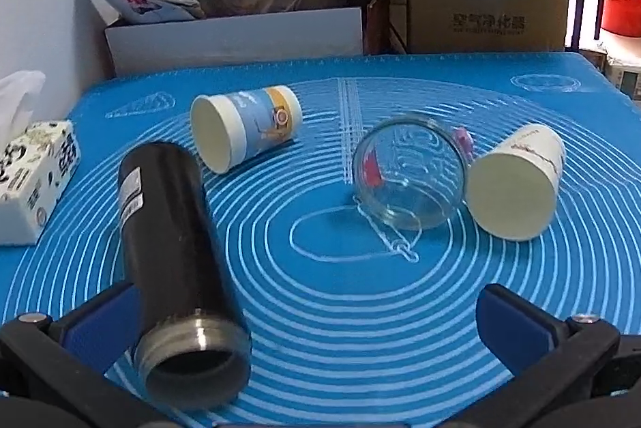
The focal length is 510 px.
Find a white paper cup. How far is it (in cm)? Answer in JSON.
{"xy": [236, 127], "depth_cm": 42.4}
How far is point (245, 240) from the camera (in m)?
0.38
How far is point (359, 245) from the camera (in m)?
0.36
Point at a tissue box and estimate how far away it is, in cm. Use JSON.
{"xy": [5, 207], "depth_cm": 36.0}
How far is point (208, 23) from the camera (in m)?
0.65
